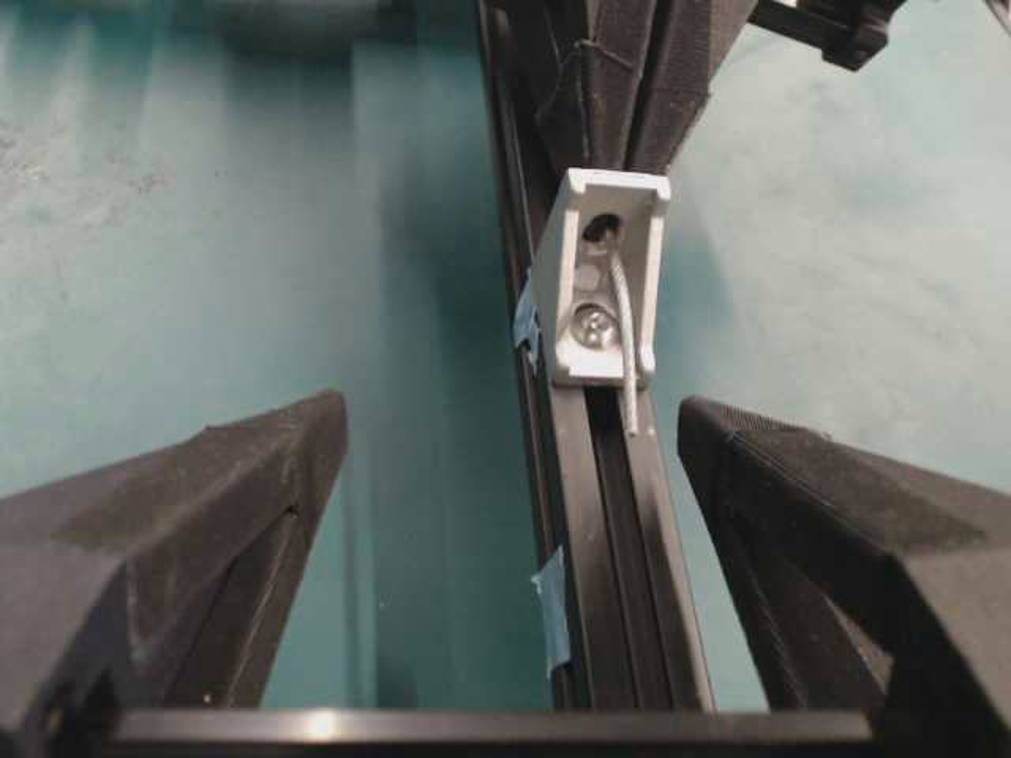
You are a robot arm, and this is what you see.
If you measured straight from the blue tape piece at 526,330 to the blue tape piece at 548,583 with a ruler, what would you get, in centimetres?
about 5.3cm
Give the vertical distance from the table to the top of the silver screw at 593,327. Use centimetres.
about 4.0cm
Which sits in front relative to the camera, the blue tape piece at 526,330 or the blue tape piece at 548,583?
the blue tape piece at 548,583
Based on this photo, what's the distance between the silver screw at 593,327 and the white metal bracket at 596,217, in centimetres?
about 2.0cm
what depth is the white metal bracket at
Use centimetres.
about 18.4cm
